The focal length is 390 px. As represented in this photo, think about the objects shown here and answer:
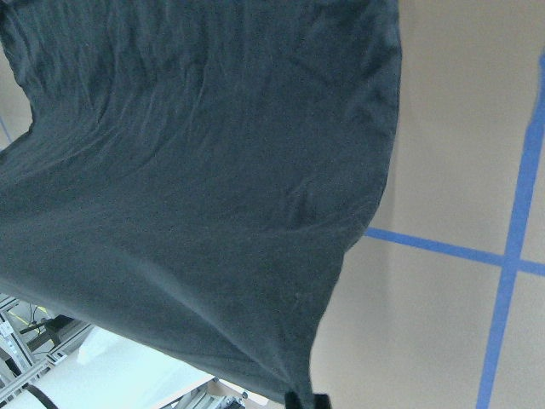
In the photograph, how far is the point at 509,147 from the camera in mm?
248

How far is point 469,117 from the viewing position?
0.828ft

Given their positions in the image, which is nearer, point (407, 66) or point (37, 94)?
point (407, 66)

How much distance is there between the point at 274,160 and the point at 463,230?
14.8 centimetres

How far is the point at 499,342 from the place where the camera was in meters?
0.313

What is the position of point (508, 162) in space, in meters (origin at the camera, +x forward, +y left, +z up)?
(0.252, -0.151, 0.026)

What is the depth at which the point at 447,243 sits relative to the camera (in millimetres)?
300

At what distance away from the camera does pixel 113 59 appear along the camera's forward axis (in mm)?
380

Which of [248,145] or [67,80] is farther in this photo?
[67,80]

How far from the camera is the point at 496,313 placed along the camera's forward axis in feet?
0.997

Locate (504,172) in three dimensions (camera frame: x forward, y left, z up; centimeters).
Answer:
(25.6, -15.0, 2.0)

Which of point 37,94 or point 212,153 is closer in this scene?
point 212,153

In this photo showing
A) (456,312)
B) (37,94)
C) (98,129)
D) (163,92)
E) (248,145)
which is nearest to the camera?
(248,145)

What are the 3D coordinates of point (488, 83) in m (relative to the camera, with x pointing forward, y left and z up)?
(0.238, -0.130, 0.072)

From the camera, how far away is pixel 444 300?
1.066 ft

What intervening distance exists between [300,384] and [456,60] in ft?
0.684

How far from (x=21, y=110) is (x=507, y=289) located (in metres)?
0.676

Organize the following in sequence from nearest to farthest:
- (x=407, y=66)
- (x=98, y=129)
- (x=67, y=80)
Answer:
1. (x=407, y=66)
2. (x=98, y=129)
3. (x=67, y=80)

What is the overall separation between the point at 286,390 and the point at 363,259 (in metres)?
0.209

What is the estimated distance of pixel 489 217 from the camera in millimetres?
274

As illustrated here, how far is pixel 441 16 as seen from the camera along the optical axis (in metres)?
0.236

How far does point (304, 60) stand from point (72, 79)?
289 mm

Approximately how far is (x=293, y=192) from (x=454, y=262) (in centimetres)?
14.2
